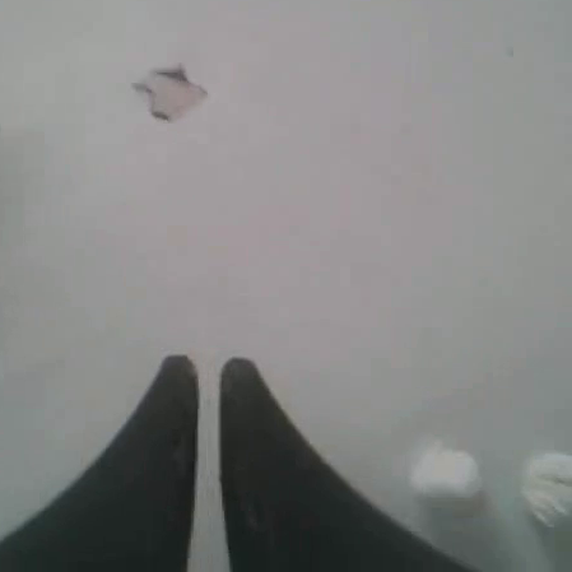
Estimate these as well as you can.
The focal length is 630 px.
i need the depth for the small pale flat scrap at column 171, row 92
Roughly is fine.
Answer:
around 24 cm
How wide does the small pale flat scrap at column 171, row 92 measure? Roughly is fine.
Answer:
around 2 cm
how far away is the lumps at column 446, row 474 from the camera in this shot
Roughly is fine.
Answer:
around 21 cm
